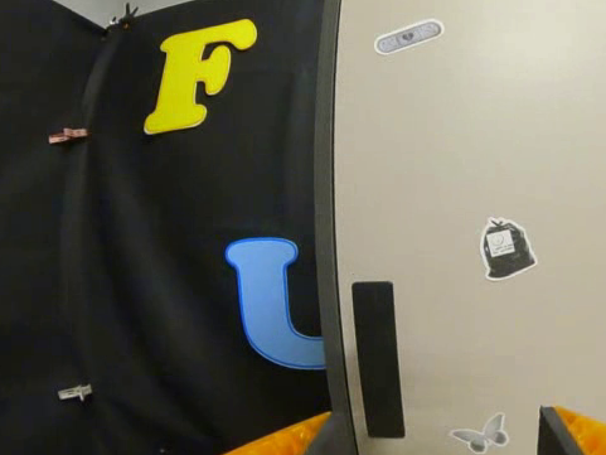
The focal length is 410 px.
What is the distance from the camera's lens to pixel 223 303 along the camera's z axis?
0.820 m

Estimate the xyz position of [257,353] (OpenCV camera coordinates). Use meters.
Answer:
(-0.104, 0.281, 0.795)

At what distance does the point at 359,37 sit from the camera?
12.70 inches

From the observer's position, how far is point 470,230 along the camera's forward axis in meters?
0.286

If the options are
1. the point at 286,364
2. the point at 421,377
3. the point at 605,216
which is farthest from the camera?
the point at 286,364

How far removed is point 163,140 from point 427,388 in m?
0.798

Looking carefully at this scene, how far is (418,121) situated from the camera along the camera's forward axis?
0.302 meters

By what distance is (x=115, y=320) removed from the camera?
854 mm

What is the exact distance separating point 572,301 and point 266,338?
24.67 inches

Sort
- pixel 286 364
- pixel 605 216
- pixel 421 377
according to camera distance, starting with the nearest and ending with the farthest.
pixel 605 216 < pixel 421 377 < pixel 286 364

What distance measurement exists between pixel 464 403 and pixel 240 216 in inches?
24.45

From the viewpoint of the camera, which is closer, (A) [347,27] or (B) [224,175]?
(A) [347,27]

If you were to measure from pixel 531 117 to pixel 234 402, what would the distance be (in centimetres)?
80.5

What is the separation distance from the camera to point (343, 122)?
32.5 centimetres

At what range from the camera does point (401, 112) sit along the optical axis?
30.8cm

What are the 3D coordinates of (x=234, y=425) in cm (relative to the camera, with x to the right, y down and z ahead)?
(-18.1, 47.1, 79.4)

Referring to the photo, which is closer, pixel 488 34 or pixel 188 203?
pixel 488 34

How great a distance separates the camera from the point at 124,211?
876mm

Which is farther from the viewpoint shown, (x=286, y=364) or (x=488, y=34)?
(x=286, y=364)

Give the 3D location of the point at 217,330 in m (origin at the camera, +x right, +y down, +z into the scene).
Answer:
(-0.186, 0.233, 0.816)

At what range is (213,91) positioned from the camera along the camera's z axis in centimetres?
84.7

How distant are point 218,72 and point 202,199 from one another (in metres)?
0.315

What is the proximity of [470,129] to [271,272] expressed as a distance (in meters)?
0.571
